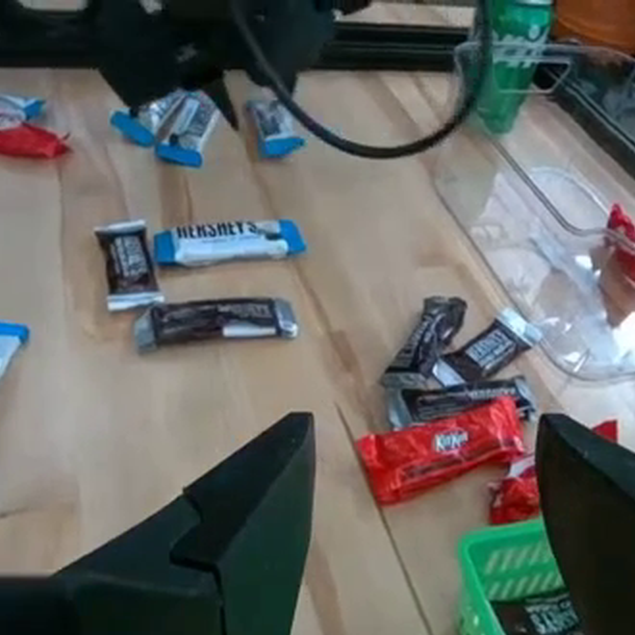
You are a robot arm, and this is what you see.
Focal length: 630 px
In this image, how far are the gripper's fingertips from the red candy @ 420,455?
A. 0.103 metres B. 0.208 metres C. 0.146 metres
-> B
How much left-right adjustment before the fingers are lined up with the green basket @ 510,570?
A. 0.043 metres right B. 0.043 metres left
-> A
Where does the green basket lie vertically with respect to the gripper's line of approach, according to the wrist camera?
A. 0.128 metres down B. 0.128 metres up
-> A
